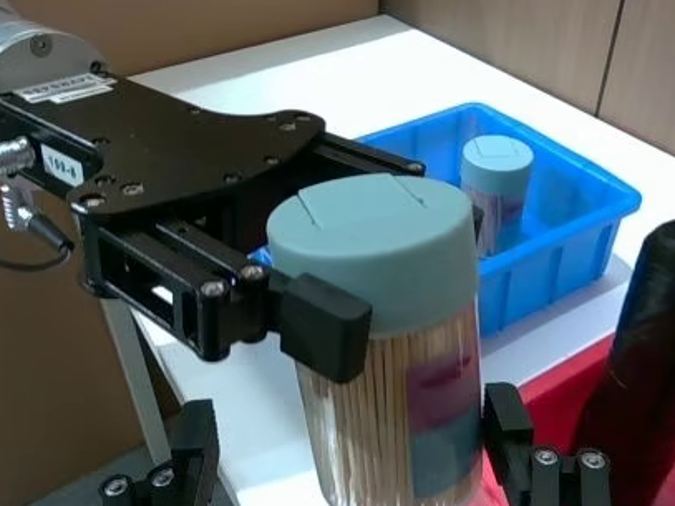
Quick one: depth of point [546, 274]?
43.6 cm
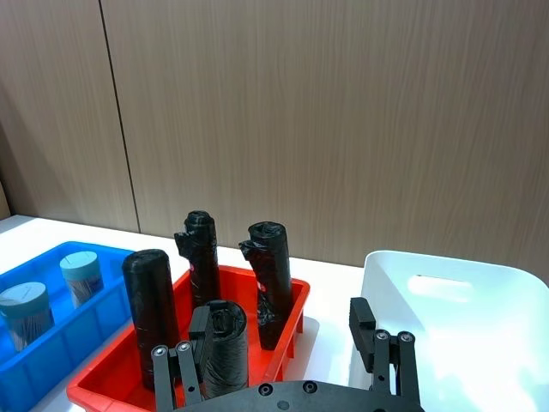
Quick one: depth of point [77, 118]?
69.5 cm
